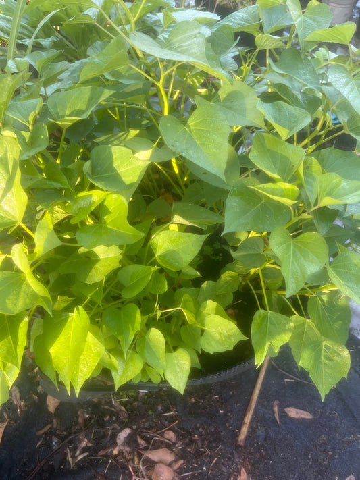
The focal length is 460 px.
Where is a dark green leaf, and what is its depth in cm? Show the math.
Pixel: (298, 256)
Opposite edges: (285, 228), (302, 286)
Size in pixels = sqrt((302 - 285)^2 + (286 - 228)^2) = 60 px
Real size: about 7.1 cm
Depth = focal length * real size / size in pixels = 460 * 7.1 / 60 = 54.4 cm
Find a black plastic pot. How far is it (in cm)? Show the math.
Pixel: (137, 387)
Opposite edges: (48, 393), (252, 366)
Size in pixels = sqrt((252 - 48)^2 + (393 - 366)^2) = 206 px
Real size: about 39.9 cm
Depth = focal length * real size / size in pixels = 460 * 39.9 / 206 = 89.1 cm
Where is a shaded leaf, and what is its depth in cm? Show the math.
Pixel: (66, 341)
Opposite edges: (67, 391), (68, 313)
Size in pixels = sqrt((68 - 67)^2 + (391 - 313)^2) = 78 px
Real size: about 9.6 cm
Depth = focal length * real size / size in pixels = 460 * 9.6 / 78 = 56.6 cm
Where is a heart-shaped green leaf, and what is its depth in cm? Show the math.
Pixel: (200, 138)
Opposite edges: (167, 115), (227, 158)
Size in pixels = sqrt((227 - 167)^2 + (158 - 115)^2) = 74 px
Real size: about 8.8 cm
Depth = focal length * real size / size in pixels = 460 * 8.8 / 74 = 54.7 cm
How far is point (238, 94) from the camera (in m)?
0.61
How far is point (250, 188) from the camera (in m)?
0.58
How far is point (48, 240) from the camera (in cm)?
50.6
